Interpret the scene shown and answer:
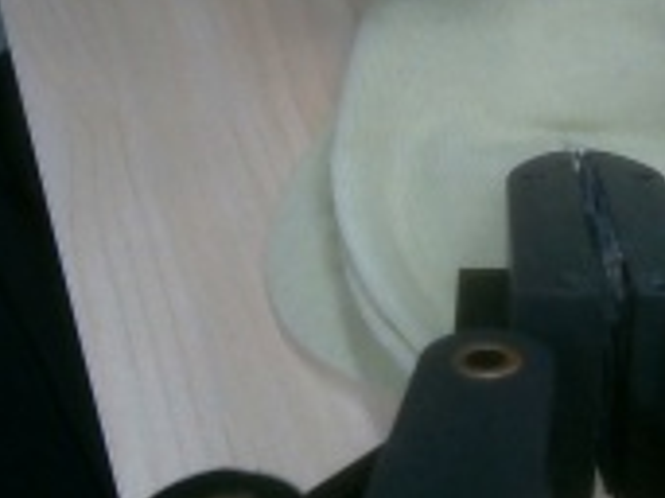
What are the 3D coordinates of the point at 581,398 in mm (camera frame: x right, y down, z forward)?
(22, 13, 73)

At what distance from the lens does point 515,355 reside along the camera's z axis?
0.224 feet

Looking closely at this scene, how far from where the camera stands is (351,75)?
0.14 metres

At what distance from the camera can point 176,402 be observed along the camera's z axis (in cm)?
14.8

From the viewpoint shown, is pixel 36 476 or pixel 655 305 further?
pixel 36 476

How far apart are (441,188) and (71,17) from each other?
102mm

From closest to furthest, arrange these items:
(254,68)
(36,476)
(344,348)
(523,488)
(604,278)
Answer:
(523,488) < (604,278) < (344,348) < (254,68) < (36,476)

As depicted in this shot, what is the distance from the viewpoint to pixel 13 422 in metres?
0.25

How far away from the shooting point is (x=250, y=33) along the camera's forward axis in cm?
17.6

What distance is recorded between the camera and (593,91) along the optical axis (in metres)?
0.12

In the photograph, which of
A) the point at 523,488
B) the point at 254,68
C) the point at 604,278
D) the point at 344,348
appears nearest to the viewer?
the point at 523,488

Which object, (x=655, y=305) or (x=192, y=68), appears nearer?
(x=655, y=305)

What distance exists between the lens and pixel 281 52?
0.17 metres

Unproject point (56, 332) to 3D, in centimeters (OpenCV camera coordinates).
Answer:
(-7.3, 2.2, 25.4)

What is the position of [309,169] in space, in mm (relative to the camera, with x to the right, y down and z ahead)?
(-4, -15, 159)

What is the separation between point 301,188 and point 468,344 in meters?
0.09

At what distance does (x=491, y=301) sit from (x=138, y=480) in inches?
3.29

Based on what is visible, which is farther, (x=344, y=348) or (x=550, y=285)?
(x=344, y=348)

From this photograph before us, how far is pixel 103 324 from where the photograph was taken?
15.7 cm

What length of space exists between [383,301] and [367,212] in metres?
0.02

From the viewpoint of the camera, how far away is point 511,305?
76 mm

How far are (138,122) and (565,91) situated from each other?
0.09 metres
